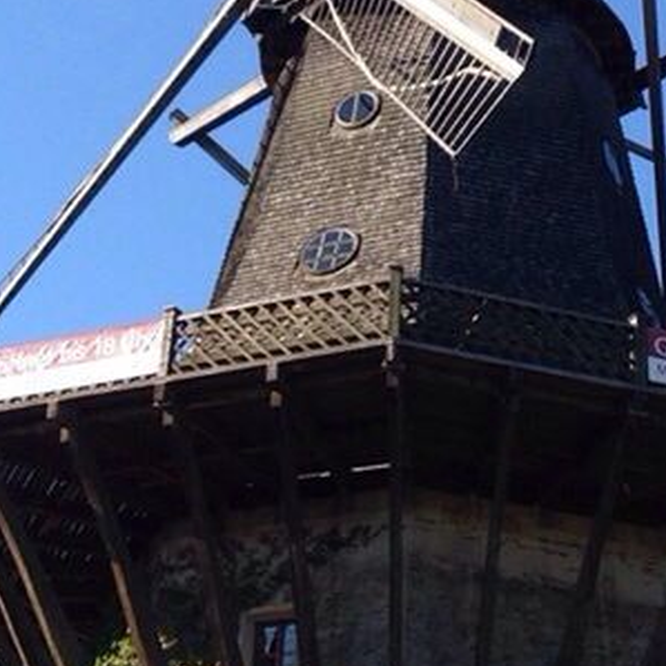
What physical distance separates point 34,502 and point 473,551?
15.1 feet

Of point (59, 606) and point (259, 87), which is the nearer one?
point (59, 606)

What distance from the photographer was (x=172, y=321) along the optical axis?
21014 millimetres

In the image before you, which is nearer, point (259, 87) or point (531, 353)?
point (531, 353)

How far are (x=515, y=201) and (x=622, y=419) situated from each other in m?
4.04

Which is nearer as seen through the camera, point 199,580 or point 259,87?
point 199,580

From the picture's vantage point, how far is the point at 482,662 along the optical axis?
20.5 m

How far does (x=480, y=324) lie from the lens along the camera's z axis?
2055 cm

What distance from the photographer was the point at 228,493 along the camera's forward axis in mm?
22874

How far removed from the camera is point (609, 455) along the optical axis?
20.9 meters

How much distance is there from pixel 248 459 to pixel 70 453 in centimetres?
183

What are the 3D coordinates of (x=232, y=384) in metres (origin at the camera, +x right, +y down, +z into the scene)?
(-0.92, 0.47, 20.61)

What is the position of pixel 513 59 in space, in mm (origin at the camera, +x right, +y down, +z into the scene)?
(1854, -2814, 22951)

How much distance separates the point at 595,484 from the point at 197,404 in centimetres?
414

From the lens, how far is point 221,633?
20.9m

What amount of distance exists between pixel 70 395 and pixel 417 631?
3.97 m

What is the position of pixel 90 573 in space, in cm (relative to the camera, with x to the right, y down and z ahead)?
(-261, 259, 2422)

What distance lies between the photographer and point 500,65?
896 inches

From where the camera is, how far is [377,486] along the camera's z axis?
22.2 metres

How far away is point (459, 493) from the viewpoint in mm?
22204

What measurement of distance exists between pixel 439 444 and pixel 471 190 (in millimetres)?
3279
